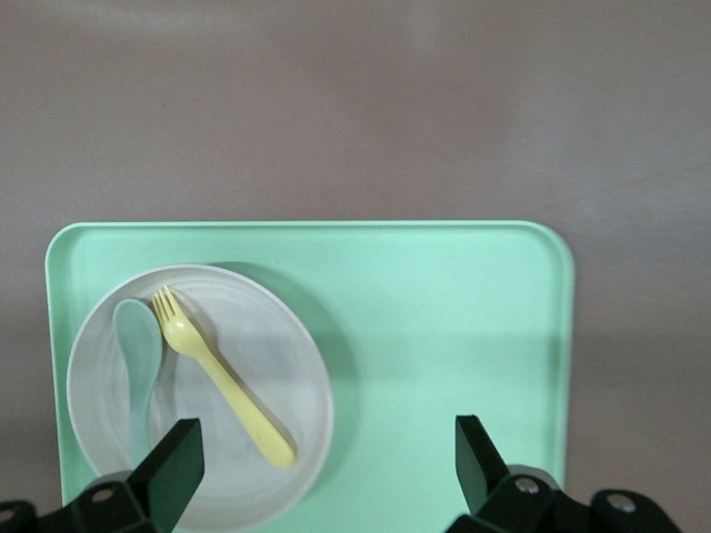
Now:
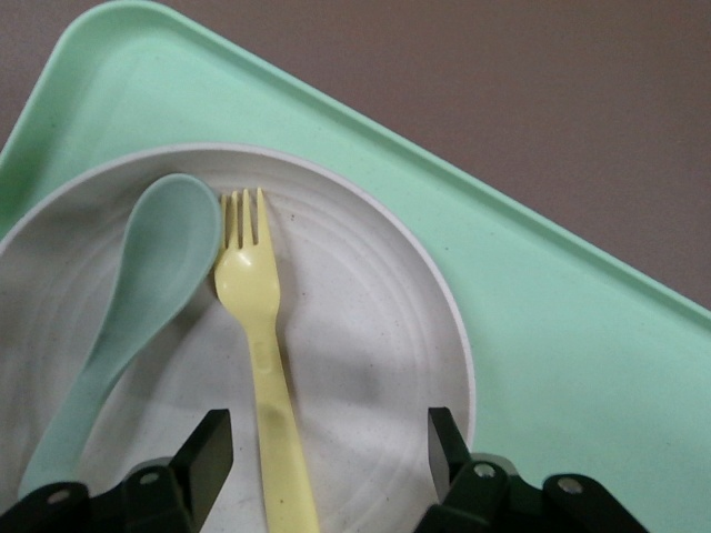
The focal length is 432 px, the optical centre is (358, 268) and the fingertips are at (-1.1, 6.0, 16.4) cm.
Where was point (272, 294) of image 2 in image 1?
[197, 336]
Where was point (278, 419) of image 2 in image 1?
[236, 398]
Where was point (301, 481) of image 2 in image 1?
[261, 422]
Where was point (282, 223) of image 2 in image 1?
[187, 295]
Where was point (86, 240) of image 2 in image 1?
[104, 352]
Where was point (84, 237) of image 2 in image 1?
[102, 350]
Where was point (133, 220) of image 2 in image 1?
[117, 332]
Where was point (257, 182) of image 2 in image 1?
[163, 283]
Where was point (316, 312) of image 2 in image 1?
[228, 331]
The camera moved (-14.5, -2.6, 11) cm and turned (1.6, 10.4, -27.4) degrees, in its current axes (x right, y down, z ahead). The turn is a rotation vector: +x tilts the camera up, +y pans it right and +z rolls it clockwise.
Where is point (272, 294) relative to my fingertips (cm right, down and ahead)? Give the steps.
Match in image 1: (197, 336)
Lens distortion: small
Without the rotation = (197, 336) rotated by (-1.6, -10.4, 27.4) degrees = (84, 245)
Disparity in x = 84 - 272 = -188 px
Pixels from centre = 84 - 358 = -274 px
Depth = (focal length * move right - pixels from centre * move ahead) / disparity = (432 * (-14.5) - (-274) * 11) / (-188) = (-6264 - (-3014)) / (-188) = -3250 / (-188) = 17.3 cm
Right of the camera = (x - centre x) * depth / focal length = (272 - 358) * 17.3 / 432 = -3.4 cm
Down from the camera = (y - centre y) * depth / focal length = (294 - 268) * 17.3 / 432 = 1.0 cm
From the fingertips = (right, down, depth) - fingertips = (-3.4, 1.0, 17.3) - (-1.1, 6.0, 16.4) = (-2.3, -5.0, 0.9) cm
Would the fingertips close on that exact spot? no
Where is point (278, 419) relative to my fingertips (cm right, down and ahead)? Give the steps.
Match in image 1: (236, 398)
Lens distortion: small
Without the rotation = (236, 398) rotated by (-1.6, -10.4, 27.4) degrees = (92, 325)
Disparity in x = 92 - 278 = -186 px
Pixels from centre = 92 - 358 = -266 px
Depth = (focal length * move right - pixels from centre * move ahead) / disparity = (432 * (-14.5) - (-266) * 11) / (-186) = (-6264 - (-2926)) / (-186) = -3338 / (-186) = 17.9 cm
Right of the camera = (x - centre x) * depth / focal length = (278 - 358) * 17.9 / 432 = -3.3 cm
Down from the camera = (y - centre y) * depth / focal length = (419 - 268) * 17.9 / 432 = 6.3 cm
From the fingertips = (right, down, depth) - fingertips = (-3.3, 6.3, 17.9) - (-1.1, 6.0, 16.4) = (-2.2, 0.3, 1.5) cm
Would the fingertips close on that exact spot? maybe
